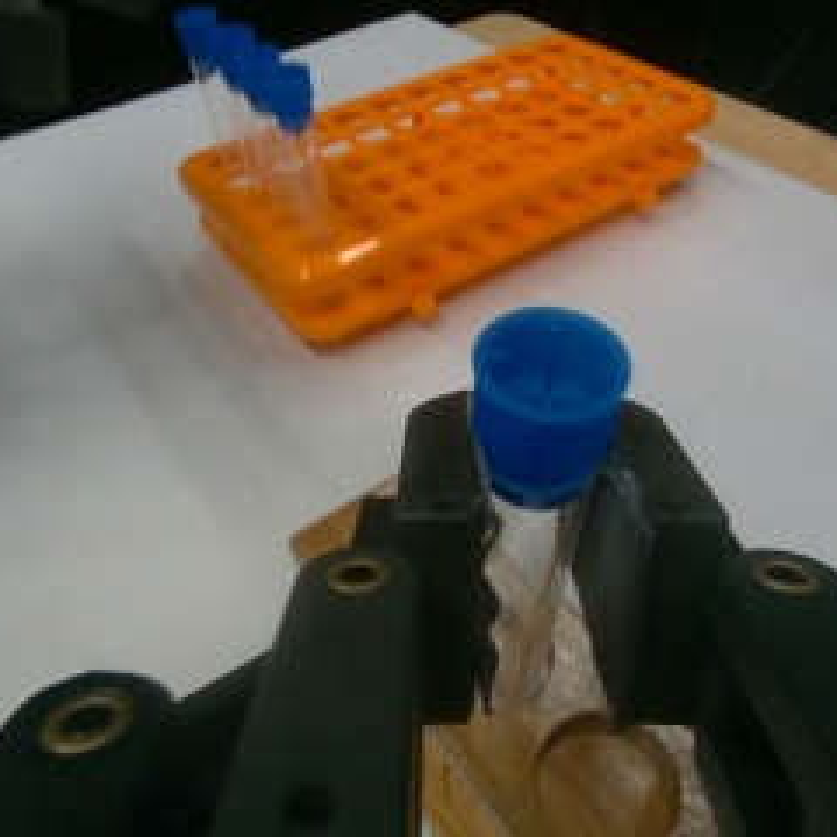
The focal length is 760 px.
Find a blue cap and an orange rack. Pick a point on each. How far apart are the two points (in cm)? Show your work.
Blue cap: pixel (552, 367), depth ≈ 7.3 cm
Orange rack: pixel (496, 151), depth ≈ 34.7 cm
Offset in the image plane ≈ 11.8 cm
Depth offset = 34.7 − 7.3 = 27.4 cm
Distance = √(offset in the image plane² + depth offset²) = √(11.8² + 27.4²) = 29.8 cm
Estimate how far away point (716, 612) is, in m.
0.071
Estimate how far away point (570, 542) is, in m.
0.089
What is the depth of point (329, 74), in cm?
53.4
